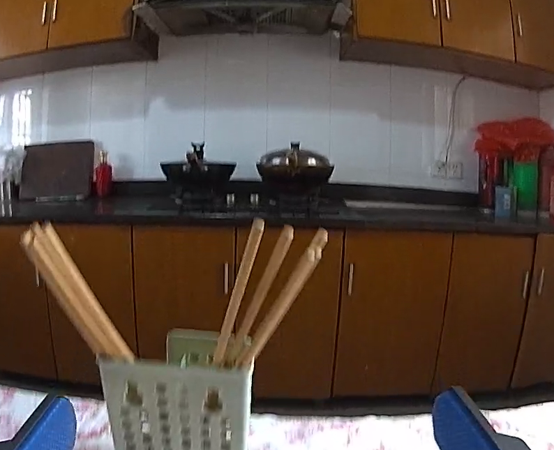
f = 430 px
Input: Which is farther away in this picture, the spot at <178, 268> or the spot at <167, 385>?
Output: spot at <178, 268>
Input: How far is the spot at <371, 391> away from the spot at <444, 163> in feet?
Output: 3.7
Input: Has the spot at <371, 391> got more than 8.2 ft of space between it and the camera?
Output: no
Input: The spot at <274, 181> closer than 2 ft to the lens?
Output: no
